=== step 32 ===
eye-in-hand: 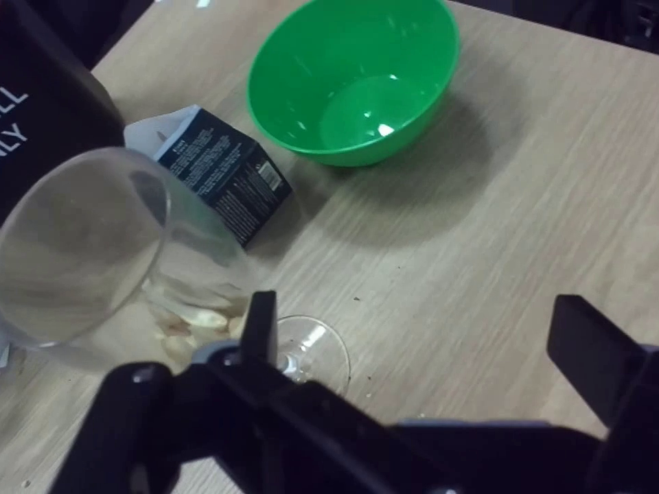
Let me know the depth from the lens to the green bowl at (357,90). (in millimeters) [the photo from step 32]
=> Roughly 426 millimeters.
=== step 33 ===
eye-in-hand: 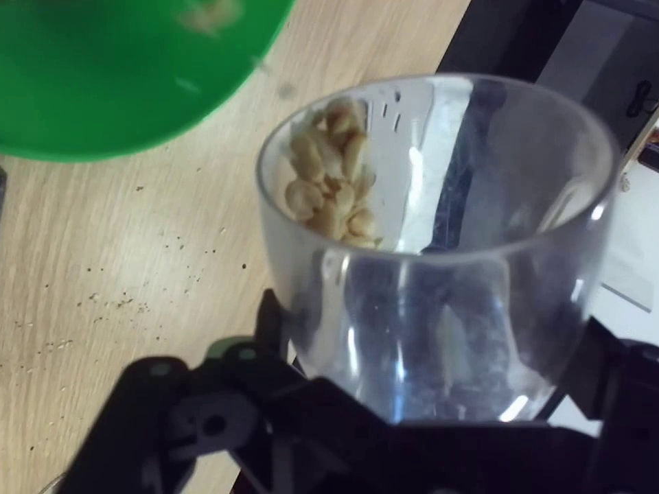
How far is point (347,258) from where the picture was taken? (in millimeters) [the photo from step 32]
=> Roughly 368 millimeters.
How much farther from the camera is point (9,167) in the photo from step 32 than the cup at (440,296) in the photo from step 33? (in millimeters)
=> 331 millimeters.
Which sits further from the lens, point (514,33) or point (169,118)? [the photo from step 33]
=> Point (514,33).
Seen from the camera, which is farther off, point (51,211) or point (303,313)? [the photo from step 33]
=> Point (51,211).
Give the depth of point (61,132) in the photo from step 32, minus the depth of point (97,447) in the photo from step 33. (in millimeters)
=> 356 millimeters.
